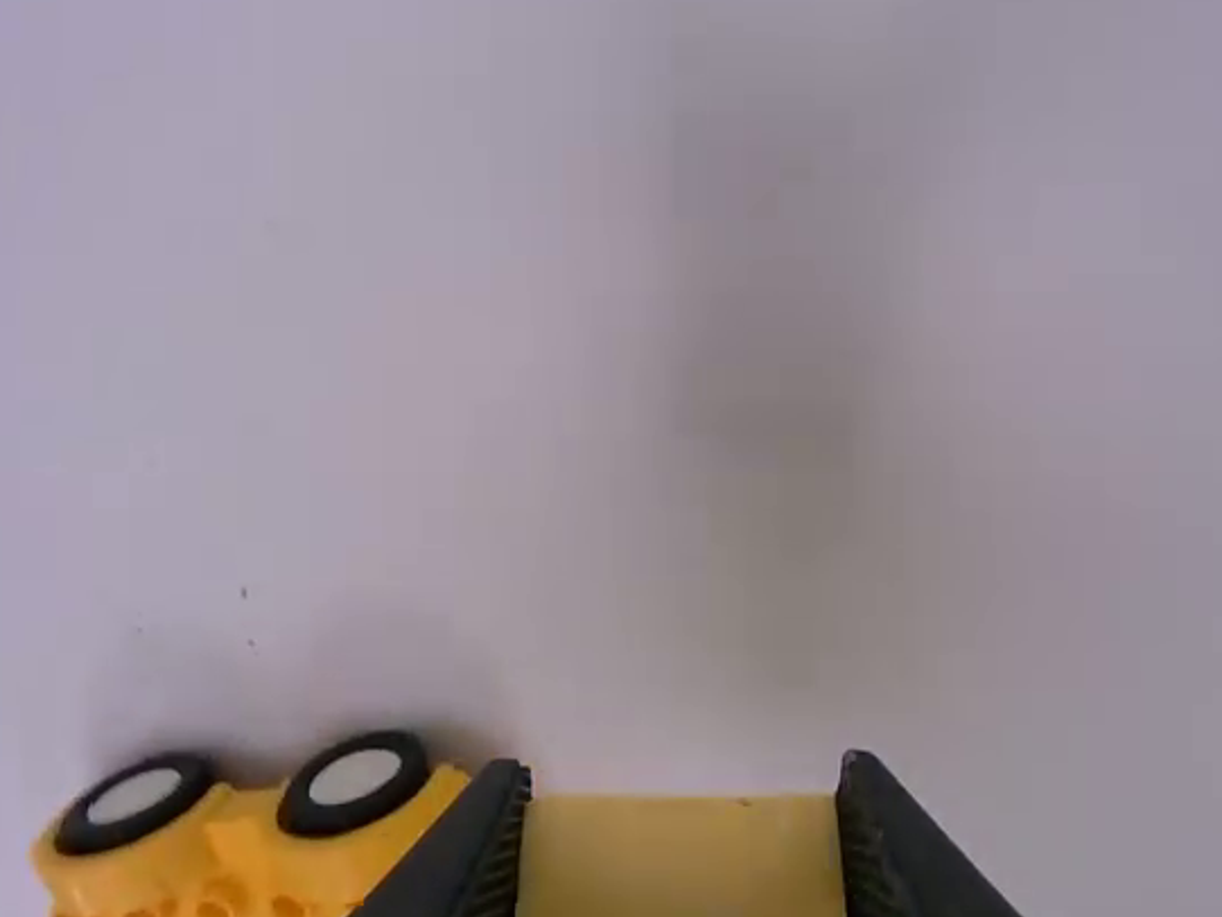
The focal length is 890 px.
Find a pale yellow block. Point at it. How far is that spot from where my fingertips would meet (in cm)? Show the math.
Where the fingertips would meet: pixel (680, 807), depth ≈ 9.5 cm
Pale yellow block: pixel (667, 906), depth ≈ 8.4 cm
Forward = object depth − fingertip depth = 8.4 − 9.5 = -1.1 cm
Right of the fingertips ≈ -0.1 cm
Down from the fingertips ≈ 0.5 cm
Straight-line distance = √(forward² + right² + down²) = √((-1.1)² + (-0.1)² + 0.5²) = 1.2 cm
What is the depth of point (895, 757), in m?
0.17
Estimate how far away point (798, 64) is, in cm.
13.3
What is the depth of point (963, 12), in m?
0.13
